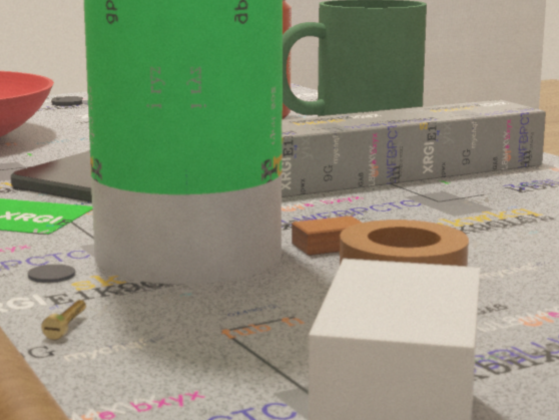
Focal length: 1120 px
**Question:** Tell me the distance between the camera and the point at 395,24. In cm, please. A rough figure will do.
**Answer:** 74 centimetres

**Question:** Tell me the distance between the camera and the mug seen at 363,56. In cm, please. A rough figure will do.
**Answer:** 75 centimetres

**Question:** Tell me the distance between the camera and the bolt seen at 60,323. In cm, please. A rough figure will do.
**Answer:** 42 centimetres

